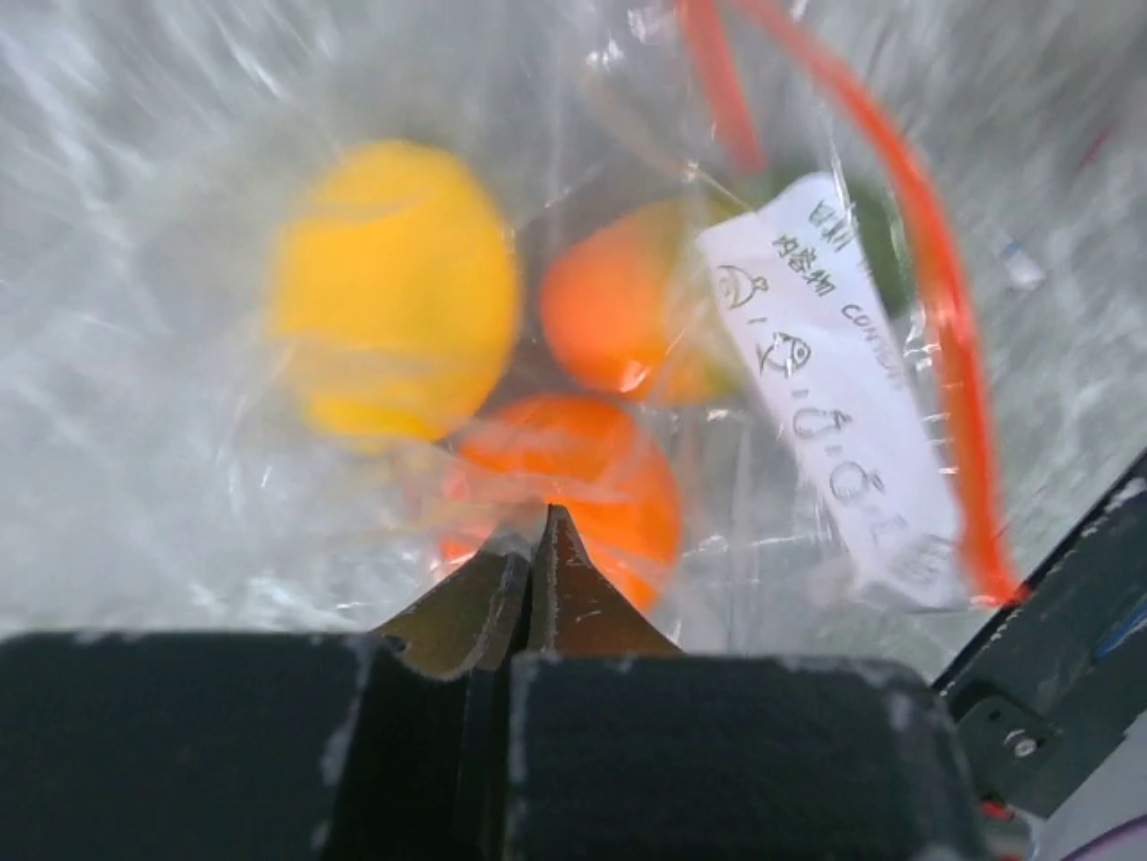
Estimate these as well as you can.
The real-world width of the yellow fruit at <395, 287> is close to 8 centimeters.
The yellow fruit at <395, 287> appears at a camera distance of 22 centimeters.
